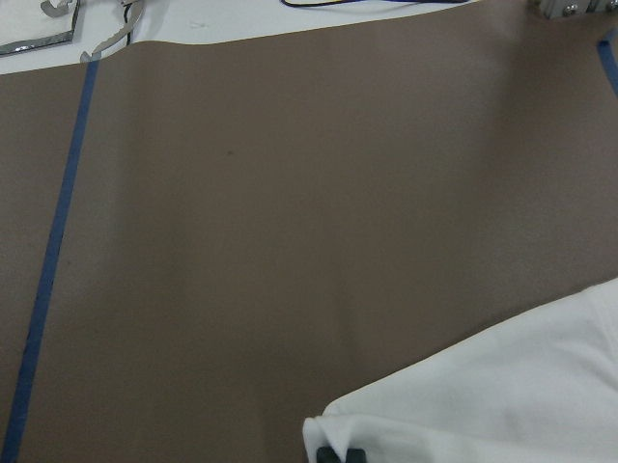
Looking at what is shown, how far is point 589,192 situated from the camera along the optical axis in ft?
0.914

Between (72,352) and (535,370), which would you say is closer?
(535,370)

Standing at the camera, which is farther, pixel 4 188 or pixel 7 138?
pixel 7 138

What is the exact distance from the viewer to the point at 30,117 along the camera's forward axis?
1.187ft

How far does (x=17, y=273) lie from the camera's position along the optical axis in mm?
297

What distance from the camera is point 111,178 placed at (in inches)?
12.76

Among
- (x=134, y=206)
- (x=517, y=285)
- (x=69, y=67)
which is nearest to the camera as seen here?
(x=517, y=285)

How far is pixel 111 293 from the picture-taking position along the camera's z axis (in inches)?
11.15

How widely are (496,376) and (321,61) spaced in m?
0.259

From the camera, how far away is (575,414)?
0.732 feet

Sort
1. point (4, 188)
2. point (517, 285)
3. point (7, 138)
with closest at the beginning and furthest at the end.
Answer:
point (517, 285) → point (4, 188) → point (7, 138)

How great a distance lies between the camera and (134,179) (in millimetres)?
322

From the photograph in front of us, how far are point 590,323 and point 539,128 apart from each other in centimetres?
13.5

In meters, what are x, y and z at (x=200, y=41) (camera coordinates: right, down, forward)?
(-0.130, -0.230, 0.535)

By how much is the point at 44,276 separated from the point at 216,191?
125 millimetres

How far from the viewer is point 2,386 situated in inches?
10.37

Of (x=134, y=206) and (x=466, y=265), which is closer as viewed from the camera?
(x=466, y=265)

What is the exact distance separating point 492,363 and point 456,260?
0.061m

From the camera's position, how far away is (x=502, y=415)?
22.6 cm

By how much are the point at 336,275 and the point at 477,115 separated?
154 millimetres

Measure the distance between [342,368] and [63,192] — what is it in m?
0.234

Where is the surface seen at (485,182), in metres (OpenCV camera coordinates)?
(0.113, -0.033, 0.290)

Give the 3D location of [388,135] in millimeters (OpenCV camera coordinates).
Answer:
(56, -69, 315)
